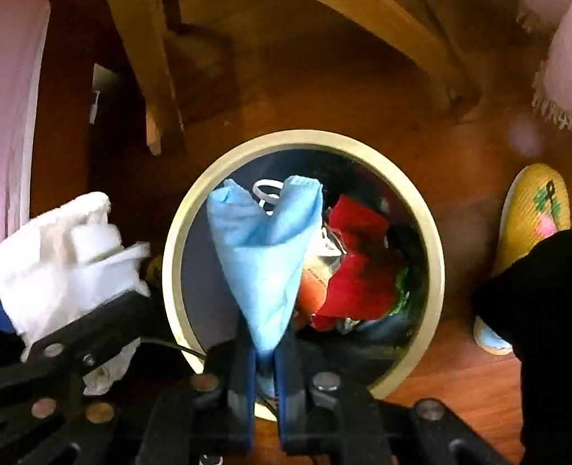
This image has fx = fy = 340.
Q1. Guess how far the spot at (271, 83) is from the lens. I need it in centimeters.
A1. Approximately 54.9 cm.

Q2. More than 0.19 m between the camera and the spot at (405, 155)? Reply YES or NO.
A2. YES.

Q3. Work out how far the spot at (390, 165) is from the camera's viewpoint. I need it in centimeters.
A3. Approximately 23.6 cm.

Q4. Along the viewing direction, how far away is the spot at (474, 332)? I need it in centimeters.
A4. Approximately 40.7 cm.

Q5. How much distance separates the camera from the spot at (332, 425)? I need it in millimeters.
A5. Approximately 71 mm.

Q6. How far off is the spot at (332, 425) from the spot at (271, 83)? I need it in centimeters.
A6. Approximately 56.7 cm.

